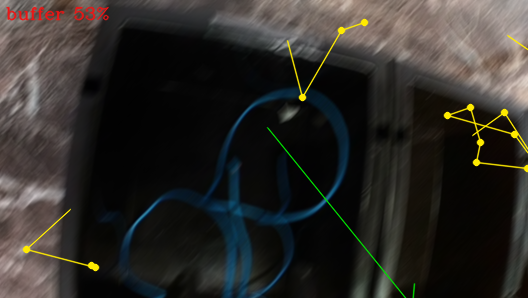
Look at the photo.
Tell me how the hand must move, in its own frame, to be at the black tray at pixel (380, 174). Right 5 cm / up 2 cm / forward 3 cm
